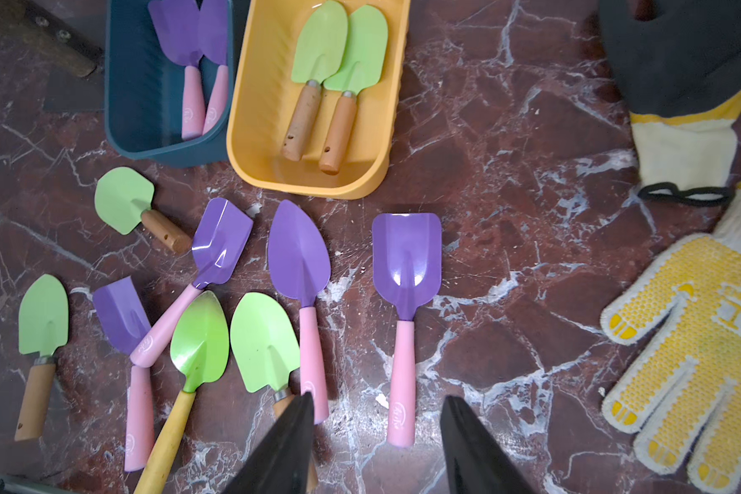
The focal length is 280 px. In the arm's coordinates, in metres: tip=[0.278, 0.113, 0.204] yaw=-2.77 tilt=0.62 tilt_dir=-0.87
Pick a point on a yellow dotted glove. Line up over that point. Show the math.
Yellow dotted glove: at (705, 383)
Going straight down, the gripper lands at: (421, 325)
Offset right in the image ≈ 0.230 m
Offset up in the image ≈ -0.035 m
Image right, in the arm's axes = (cos(yaw), sin(yaw)) = (cos(-2.77), sin(-2.77)) = (-0.932, -0.363)
Image up, in the arm's axes = (-sin(yaw), cos(yaw)) = (0.363, -0.932)
Move = offset right × image right + offset up × image up = 0.230 × (-0.932, -0.363) + (-0.035) × (0.363, -0.932) = (-0.227, -0.051) m
New position = tip + move = (0.278, 0.113) + (-0.227, -0.051) = (0.051, 0.062) m
Length of the move = √((-0.227)² + (-0.051)²) = 0.233 m
Lined up before moving (within 0.02 m)? 0.233 ≥ 0.02, so no
